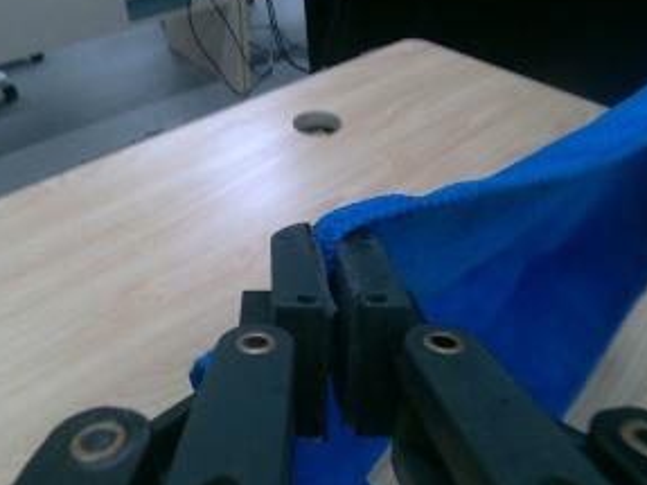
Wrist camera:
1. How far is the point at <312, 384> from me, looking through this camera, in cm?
8.2 cm.
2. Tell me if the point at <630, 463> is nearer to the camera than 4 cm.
No.
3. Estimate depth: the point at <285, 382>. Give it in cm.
6.4 cm.
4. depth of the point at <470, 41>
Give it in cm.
134.0 cm.
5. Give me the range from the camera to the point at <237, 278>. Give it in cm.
34.0 cm.
